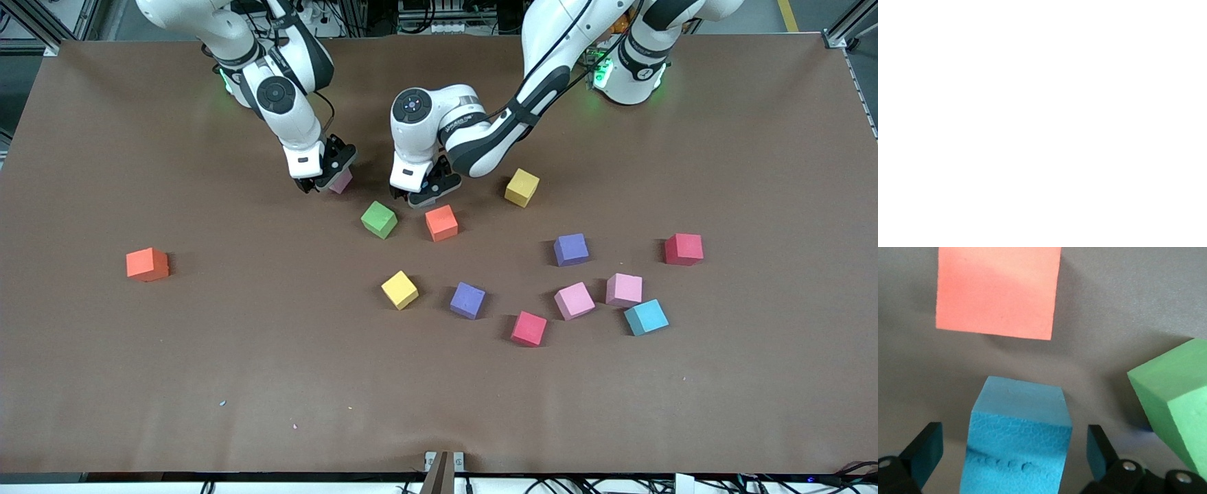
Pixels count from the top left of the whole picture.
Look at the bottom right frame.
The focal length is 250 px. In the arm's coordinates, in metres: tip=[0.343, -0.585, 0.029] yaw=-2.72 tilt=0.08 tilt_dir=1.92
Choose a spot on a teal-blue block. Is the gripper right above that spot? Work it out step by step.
Teal-blue block: pixel (1016, 437)
Where the gripper would land: (1015, 437)
Offset right in the image ≈ 0.002 m
Offset up in the image ≈ 0.015 m
Image right, in the arm's axes = (cos(yaw), sin(yaw)) = (cos(-2.72), sin(-2.72)) = (-0.912, -0.409)
Image up, in the arm's axes = (-sin(yaw), cos(yaw)) = (0.409, -0.912)
Move = offset right · image right + offset up · image up = 0.002 · (-0.912, -0.409) + 0.015 · (0.409, -0.912) = (0.004, -0.014) m
New position = tip + move = (0.343, -0.585) + (0.004, -0.014) = (0.347, -0.599) m
Length of the move = √(0.004² + (-0.014)²) = 0.015 m
Lined up (within 0.02 m)? 0.015 < 0.02, so yes
